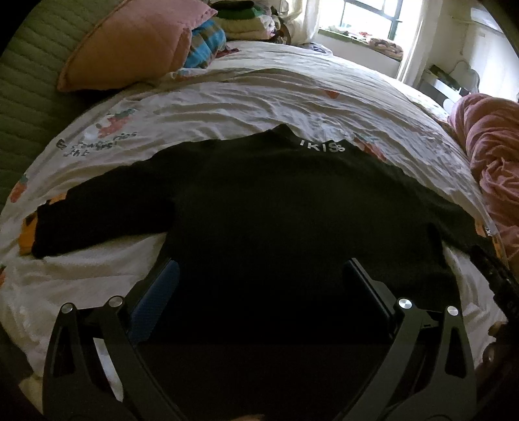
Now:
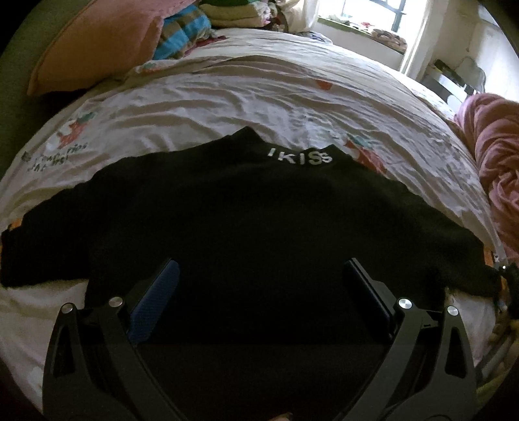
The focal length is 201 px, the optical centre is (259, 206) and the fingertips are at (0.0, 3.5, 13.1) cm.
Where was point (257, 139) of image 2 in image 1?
[291, 133]
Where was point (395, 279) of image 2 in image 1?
[403, 226]
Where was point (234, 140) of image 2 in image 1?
[275, 132]
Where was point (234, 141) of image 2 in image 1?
[276, 133]
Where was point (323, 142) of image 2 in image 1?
[336, 138]
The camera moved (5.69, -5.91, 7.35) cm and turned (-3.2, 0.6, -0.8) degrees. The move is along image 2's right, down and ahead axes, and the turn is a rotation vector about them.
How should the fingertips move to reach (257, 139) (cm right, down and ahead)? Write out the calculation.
Same point in image 1: (291, 133)
Lens distortion: small
Corrected for the turn = (291, 133) rotated by (3.2, -0.6, 0.8) degrees = (291, 121)
Disparity in x = 291 - 257 = 34 px
Pixels from centre = 291 - 259 = 32 px
Depth = (focal length × move right - pixels from centre × move ahead) / disparity = (201 × 5.69 - 32 × 7.35) / 34 = (1143.69 - 235.2) / 34 = 908.49 / 34 = 26.7 cm
Right of the camera ≈ -0.3 cm
Down from the camera ≈ -9.3 cm
From the fingertips = (right, down, depth) - fingertips = (-0.3, -9.3, 26.7) - (0.0, 3.5, 13.1) = (-0.3, -12.8, 13.6) cm
If I closed now, would that point be between the fingertips? no
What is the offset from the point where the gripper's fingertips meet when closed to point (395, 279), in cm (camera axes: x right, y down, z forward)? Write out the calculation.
Same point in image 1: (403, 226)
Lens distortion: too large to triangulate
Depth by eye ≈ 17.1 cm
Right of the camera ≈ 14.9 cm
Down from the camera ≈ 8.0 cm
From the fingertips = (right, down, depth) - fingertips = (14.9, 8.0, 17.1) - (0.0, 3.5, 13.1) = (14.9, 4.5, 4.0) cm
If I closed now, would that point be between the fingertips? no
